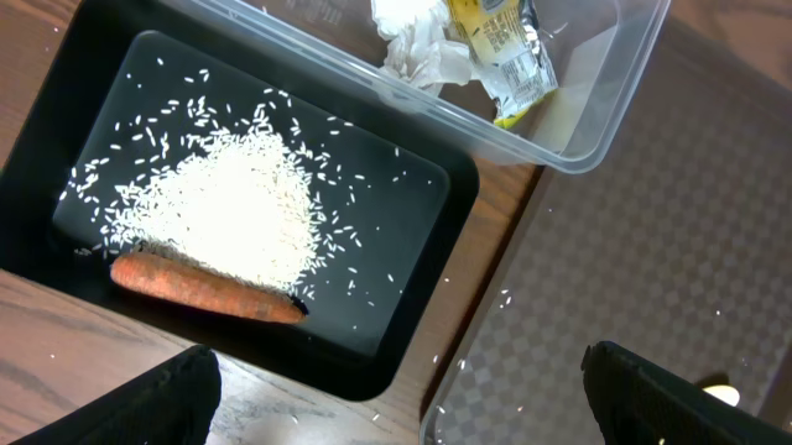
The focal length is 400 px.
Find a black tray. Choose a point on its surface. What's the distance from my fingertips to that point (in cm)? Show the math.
Where the fingertips would meet: pixel (394, 365), depth ≈ 9.5 cm
Black tray: pixel (342, 357), depth ≈ 30.4 cm
Forward = object depth − fingertip depth = 30.4 − 9.5 = 20.9 cm
Right of the fingertips ≈ -4.2 cm
Down from the fingertips ≈ 6.8 cm
Distance = √(forward² + right² + down²) = √(20.9² + (-4.2)² + 6.8²) = 22.4 cm
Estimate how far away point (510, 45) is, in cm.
28.0
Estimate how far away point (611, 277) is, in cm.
33.1
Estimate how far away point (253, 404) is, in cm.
30.0
